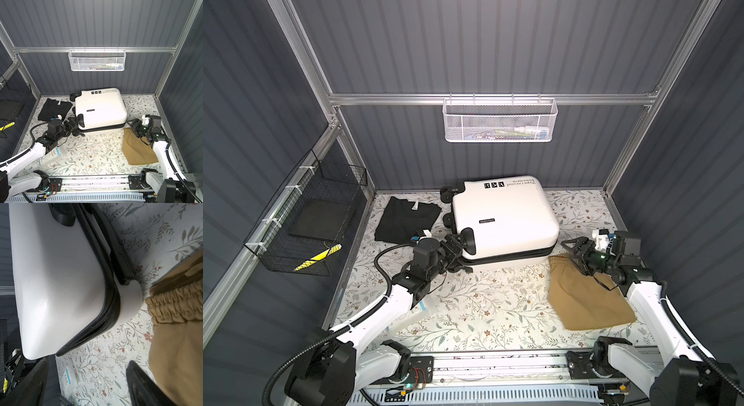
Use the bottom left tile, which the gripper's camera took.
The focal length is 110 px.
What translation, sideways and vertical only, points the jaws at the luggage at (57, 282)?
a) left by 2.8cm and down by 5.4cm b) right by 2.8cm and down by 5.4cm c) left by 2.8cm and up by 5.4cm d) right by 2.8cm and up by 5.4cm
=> c
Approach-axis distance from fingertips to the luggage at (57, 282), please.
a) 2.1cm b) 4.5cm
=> b
